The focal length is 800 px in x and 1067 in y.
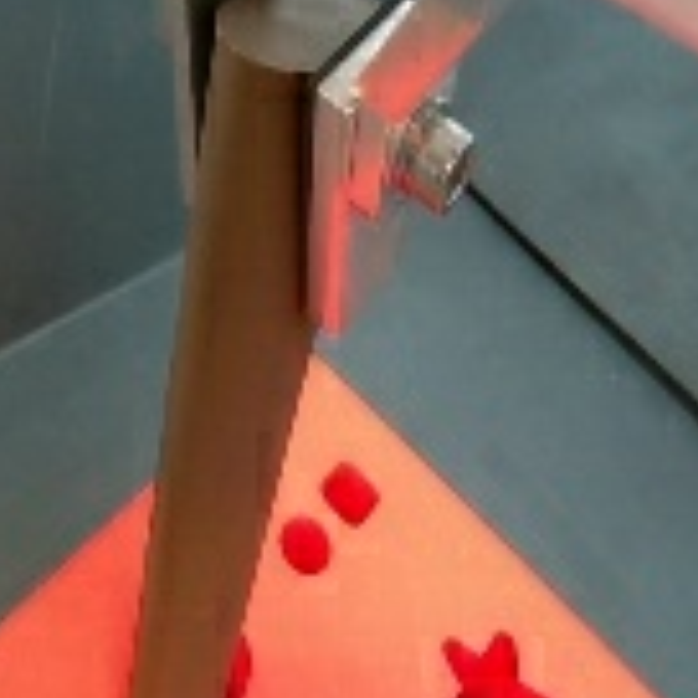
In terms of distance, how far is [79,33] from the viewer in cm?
31.9

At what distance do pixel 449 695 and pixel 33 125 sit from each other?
8.94 inches

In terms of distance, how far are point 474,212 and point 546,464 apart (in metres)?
0.14

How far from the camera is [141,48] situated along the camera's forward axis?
344 mm

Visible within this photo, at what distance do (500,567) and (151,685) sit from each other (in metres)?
0.13

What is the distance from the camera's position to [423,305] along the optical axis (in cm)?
42.6

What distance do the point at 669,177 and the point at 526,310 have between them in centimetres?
9.0

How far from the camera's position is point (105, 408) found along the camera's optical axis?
333 millimetres

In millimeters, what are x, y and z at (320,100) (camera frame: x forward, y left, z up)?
(117, 4, 27)

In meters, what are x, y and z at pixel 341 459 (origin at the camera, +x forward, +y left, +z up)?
(0.289, 0.003, -0.030)

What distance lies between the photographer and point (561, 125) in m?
0.47

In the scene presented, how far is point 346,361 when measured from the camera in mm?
388

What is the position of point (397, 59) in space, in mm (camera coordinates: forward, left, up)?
(114, -6, 30)

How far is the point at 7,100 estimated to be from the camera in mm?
303

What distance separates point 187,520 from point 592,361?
1.032 ft

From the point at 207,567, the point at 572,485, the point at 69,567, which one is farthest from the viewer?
the point at 572,485

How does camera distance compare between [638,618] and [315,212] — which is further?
[638,618]

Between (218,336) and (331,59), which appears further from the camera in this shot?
(218,336)

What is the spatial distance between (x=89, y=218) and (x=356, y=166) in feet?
0.85

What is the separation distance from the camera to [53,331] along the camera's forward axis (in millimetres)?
349

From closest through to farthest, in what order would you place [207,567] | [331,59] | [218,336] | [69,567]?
[331,59]
[218,336]
[207,567]
[69,567]

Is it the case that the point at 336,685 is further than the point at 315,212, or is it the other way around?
the point at 336,685

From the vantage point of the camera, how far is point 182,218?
391 millimetres
